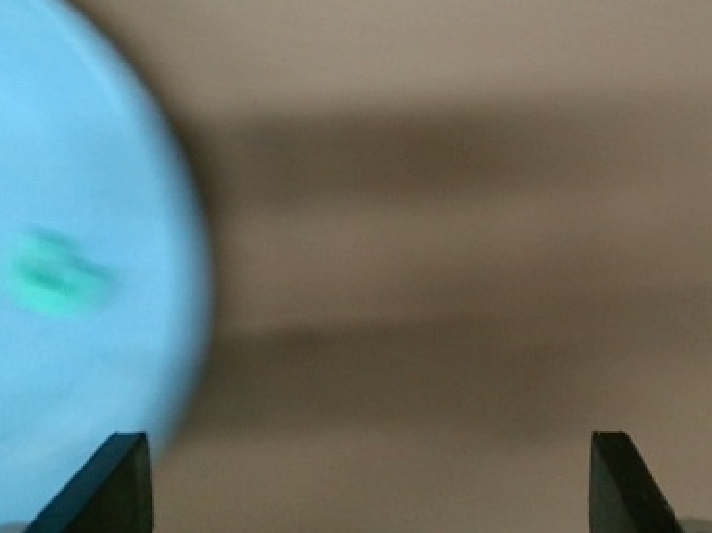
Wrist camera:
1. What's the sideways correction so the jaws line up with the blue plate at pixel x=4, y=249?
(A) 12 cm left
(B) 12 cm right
(A) 12 cm left
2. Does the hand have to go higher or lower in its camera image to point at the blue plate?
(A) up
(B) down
(A) up
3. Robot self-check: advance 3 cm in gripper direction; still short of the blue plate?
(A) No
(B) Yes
(B) Yes
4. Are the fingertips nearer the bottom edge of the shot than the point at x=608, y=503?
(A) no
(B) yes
(A) no
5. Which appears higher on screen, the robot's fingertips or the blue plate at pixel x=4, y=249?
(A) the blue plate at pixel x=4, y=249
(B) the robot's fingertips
(A) the blue plate at pixel x=4, y=249
